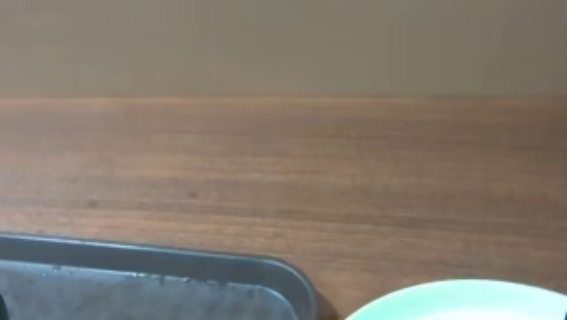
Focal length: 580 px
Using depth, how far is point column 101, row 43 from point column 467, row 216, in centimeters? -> 45.4 centimeters
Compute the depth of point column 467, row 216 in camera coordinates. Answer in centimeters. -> 42.5 centimeters
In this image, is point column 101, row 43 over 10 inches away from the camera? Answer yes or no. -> yes
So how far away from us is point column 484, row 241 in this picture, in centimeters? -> 40.0 centimeters
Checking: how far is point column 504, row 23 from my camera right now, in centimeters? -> 55.8 centimeters
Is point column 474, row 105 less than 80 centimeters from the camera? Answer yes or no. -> yes
